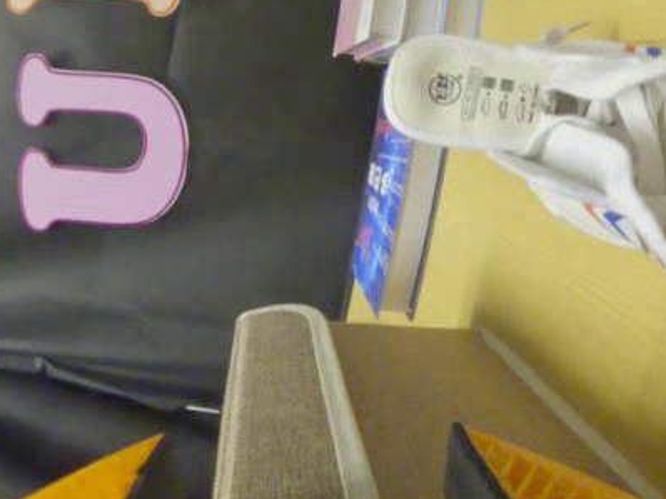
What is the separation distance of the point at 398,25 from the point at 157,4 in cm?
51.6

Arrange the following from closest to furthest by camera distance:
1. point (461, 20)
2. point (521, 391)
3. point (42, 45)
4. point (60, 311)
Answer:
point (521, 391)
point (461, 20)
point (42, 45)
point (60, 311)

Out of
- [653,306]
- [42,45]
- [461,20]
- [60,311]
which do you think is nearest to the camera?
[653,306]

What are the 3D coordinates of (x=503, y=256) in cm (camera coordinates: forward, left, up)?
(36.9, -11.9, -0.6)

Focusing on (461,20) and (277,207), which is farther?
(277,207)

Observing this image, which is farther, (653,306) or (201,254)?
(201,254)

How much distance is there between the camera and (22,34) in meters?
0.75

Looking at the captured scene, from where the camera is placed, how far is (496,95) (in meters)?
0.23

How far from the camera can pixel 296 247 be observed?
92.1 cm

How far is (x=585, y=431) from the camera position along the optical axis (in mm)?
242

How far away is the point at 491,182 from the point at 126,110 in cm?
65.0

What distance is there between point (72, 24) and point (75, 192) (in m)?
0.33

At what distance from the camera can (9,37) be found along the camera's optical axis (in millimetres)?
751

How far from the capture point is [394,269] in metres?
0.52

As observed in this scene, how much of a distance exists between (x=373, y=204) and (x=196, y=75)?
16.42 inches

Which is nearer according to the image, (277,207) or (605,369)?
(605,369)

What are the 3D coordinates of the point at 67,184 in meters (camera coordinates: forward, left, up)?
(0.857, 0.455, 0.125)

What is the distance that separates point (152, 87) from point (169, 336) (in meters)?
0.51

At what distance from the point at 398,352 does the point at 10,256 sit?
2.812 feet

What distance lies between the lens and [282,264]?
0.93 meters

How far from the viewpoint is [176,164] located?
0.86 m

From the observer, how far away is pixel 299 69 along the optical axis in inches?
32.01

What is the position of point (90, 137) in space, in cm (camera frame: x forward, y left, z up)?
(83.0, 40.1, 21.1)
